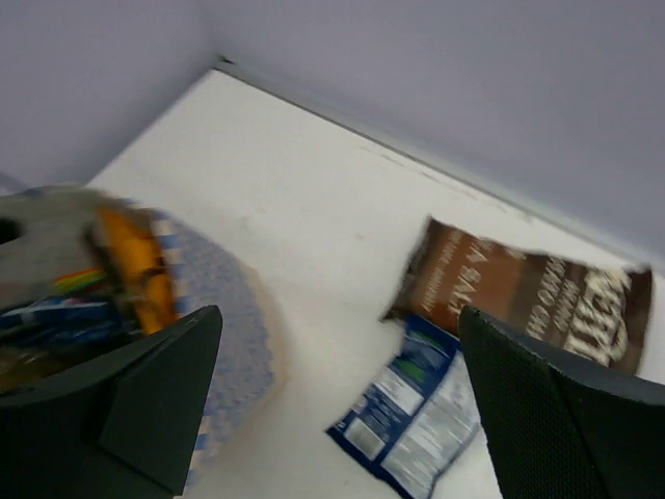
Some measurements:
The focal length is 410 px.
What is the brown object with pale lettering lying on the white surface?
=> It is a brown snack packet with pale printed text.
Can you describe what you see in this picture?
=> Your two dark gripper fingers are over a white surface with a brown packet and a blue and white packet on it, next to an open patterned container holding colourful items.
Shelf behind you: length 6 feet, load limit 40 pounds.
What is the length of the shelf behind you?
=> 6 feet
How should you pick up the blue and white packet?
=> Pinch it gently by an edge.
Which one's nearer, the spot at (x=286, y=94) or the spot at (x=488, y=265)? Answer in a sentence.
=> The closer one is the spot at (x=488, y=265).
